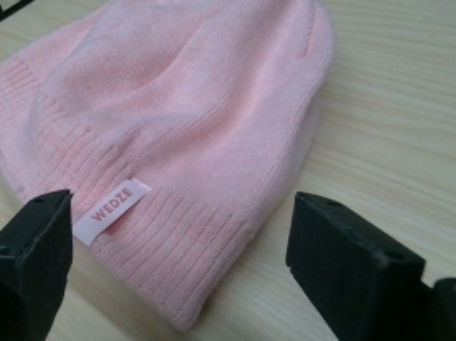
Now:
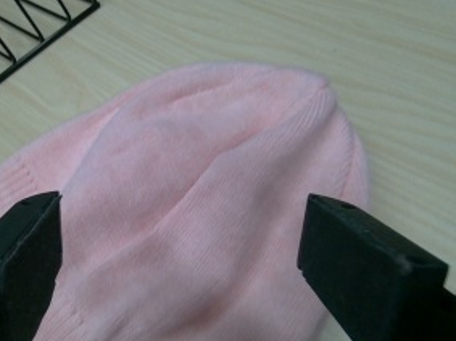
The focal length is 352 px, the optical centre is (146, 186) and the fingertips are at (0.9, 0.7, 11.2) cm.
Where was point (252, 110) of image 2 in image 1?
out of view
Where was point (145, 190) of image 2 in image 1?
[141, 52]
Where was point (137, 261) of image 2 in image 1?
[140, 106]
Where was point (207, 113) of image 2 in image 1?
[187, 1]
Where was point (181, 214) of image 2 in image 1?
[175, 70]
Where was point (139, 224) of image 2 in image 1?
[138, 83]
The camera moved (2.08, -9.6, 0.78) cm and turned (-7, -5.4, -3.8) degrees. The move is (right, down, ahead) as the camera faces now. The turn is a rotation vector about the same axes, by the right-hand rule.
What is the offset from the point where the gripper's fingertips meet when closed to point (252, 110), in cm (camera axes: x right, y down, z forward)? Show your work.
Same point in image 1: out of view, so can't triangulate
Depth ~ 18.0 cm
Right of the camera = (x - centre x) * depth / focal length = (252 - 146) * 18.0 / 352 = 5.4 cm
Down from the camera = (y - centre y) * depth / focal length = (110 - 186) * 18.0 / 352 = -3.9 cm
From the fingertips = (right, down, depth) - fingertips = (5.4, -3.9, 18.0) - (0.9, 0.7, 11.2) = (4.5, -4.6, 6.8) cm
Would closing now pinch that exact spot? no
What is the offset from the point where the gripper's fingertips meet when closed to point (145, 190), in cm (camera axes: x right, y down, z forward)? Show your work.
Same point in image 1: (141, 52)
Lens distortion: small
Corrected for the turn = (141, 52) rotated by (7, 5.4, 3.8) degrees = (186, 0)
Shift in y = 0 - 190 = -190 px
Pixels from centre = 0 - 186 = -186 px
Depth = (focal length * move down - pixels from centre * move ahead) / shift = (352 * (-9.6) - (-186) * 0.78) / (-190) = (-3379.2 - (-145.08)) / (-190) = -3234.12 / (-190) = 17.0 cm
Right of the camera = (x - centre x) * depth / focal length = (145 - 146) * 17.0 / 352 = 0.0 cm
Down from the camera = (y - centre y) * depth / focal length = (190 - 186) * 17.0 / 352 = 0.2 cm
From the fingertips = (right, down, depth) - fingertips = (0.0, 0.2, 17.0) - (0.9, 0.7, 11.2) = (-0.9, -0.5, 5.8) cm
Would closing now pinch that exact spot? no
